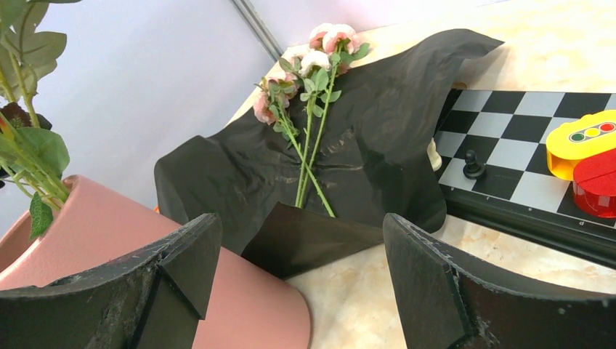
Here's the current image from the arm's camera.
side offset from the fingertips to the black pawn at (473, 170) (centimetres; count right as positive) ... 17.2
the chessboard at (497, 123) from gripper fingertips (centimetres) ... 30.0
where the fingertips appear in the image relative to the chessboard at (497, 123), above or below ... below
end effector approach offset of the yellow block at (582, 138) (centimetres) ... 10.6
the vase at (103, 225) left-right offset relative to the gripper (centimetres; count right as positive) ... -12.9
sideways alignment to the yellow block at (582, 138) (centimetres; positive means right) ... 22.9
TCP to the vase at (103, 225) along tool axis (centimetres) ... 2.6
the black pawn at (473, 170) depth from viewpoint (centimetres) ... 31.5
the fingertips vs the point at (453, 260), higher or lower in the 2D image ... higher
